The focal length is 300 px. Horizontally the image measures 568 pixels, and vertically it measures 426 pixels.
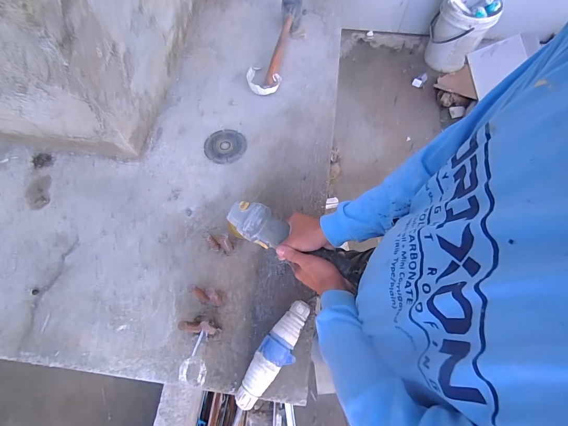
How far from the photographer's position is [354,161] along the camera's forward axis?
1.575 metres

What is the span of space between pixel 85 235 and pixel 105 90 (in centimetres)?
31.2

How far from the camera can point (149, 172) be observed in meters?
0.714

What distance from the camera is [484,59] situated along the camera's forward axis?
141.1 cm

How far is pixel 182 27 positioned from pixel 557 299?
3.248ft

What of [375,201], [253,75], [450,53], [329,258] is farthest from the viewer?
[450,53]

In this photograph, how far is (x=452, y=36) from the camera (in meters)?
1.558

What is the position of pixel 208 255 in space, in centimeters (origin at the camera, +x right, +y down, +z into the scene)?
(-16.1, 9.1, 63.3)

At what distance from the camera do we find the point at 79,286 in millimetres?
613

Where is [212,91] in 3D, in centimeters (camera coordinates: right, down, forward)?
(-20.8, -35.5, 86.7)

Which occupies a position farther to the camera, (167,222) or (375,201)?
(167,222)

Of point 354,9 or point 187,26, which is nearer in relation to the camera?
point 187,26

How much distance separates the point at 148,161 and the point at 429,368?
707 millimetres

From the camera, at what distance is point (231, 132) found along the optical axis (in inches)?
30.13

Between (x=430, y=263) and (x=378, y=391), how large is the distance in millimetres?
134

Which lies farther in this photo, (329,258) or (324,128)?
(324,128)

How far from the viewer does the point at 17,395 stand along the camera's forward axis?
47.68 inches

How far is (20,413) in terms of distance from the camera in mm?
1197

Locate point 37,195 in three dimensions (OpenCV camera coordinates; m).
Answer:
(-0.566, -0.040, 0.681)

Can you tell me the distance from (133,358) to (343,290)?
415mm

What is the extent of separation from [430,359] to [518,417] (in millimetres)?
76

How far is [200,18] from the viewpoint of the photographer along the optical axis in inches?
36.37

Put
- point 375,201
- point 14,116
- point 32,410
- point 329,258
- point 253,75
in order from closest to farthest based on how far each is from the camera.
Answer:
point 375,201 < point 329,258 < point 14,116 < point 253,75 < point 32,410
